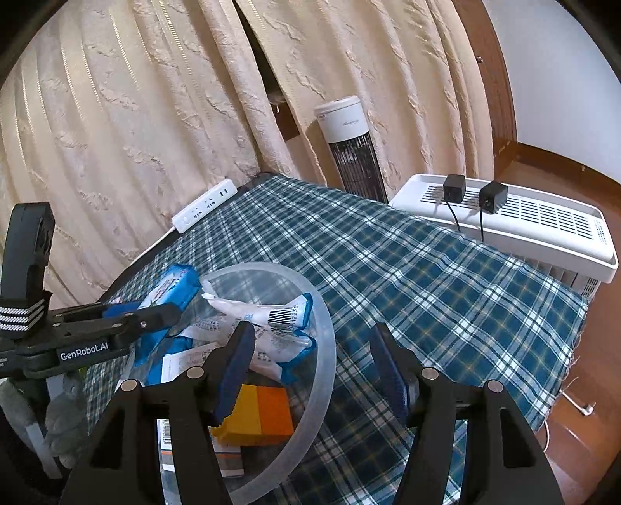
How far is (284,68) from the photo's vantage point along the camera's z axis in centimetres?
47.8

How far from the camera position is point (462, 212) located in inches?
15.59

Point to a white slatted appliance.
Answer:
[516, 222]

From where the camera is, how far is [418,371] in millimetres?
74

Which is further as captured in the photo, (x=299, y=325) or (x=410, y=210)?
(x=410, y=210)

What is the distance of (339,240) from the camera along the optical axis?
0.831 feet

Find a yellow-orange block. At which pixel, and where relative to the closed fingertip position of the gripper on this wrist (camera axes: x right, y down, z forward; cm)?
[264, 413], offset (-2.7, 4.6, -1.9)

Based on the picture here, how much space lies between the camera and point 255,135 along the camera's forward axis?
51.0cm

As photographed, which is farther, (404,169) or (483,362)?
(404,169)

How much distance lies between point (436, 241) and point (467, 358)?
114 mm

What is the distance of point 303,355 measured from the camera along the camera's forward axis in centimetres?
14.4

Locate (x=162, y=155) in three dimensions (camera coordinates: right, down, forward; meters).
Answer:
(-0.366, -0.263, 0.461)

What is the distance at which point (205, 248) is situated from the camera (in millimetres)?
395

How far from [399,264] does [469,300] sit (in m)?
0.070

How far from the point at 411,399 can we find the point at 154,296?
21.1cm

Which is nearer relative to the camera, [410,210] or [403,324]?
[403,324]

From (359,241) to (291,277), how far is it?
0.288ft

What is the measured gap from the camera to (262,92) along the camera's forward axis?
448 millimetres

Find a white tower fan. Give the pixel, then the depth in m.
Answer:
[347,144], 0.542 m

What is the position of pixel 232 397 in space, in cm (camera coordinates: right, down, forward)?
(-2.9, 5.0, 7.5)
